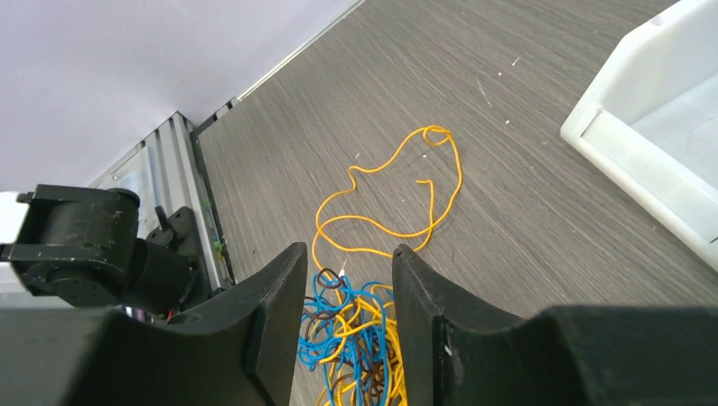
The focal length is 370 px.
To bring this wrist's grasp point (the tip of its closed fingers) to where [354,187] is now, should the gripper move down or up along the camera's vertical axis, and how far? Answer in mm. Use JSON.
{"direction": "up", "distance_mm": 37}

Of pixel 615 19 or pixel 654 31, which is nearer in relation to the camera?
pixel 654 31

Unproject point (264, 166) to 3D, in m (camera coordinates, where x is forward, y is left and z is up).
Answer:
(0.419, 0.103, 0.047)

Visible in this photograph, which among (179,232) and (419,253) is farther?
(179,232)

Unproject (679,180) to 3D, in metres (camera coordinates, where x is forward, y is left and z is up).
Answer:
(0.191, -0.171, 0.014)

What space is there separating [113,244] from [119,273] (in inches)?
0.92

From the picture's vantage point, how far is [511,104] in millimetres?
309

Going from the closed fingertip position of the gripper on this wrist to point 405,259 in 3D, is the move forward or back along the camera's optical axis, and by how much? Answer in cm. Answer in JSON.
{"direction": "back", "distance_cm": 2.9}

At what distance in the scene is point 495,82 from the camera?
32.6cm

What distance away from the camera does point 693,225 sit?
0.186m

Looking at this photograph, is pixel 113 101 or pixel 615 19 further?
pixel 113 101

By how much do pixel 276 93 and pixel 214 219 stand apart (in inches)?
7.13

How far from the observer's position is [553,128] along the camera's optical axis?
28.2 centimetres

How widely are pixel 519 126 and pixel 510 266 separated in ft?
0.388

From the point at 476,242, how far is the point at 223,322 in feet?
0.755

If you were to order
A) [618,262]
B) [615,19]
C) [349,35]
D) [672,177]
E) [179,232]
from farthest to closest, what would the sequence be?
1. [349,35]
2. [179,232]
3. [615,19]
4. [618,262]
5. [672,177]

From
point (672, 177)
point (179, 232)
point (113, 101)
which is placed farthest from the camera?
point (113, 101)

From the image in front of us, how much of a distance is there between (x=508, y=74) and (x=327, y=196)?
7.79 inches

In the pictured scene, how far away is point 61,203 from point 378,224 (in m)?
0.248

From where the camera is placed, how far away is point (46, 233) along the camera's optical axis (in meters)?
0.263

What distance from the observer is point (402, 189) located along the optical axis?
31.9cm

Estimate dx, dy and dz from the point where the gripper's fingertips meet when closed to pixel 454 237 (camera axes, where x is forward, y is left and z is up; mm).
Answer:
(129, -79, -5)

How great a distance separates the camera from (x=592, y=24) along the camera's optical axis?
0.309 m

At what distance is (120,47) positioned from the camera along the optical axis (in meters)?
0.484

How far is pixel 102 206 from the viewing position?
0.286 m

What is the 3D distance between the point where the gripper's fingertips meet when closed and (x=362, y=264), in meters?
0.157

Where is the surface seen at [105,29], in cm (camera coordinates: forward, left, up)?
(46.2, 31.8, 22.8)
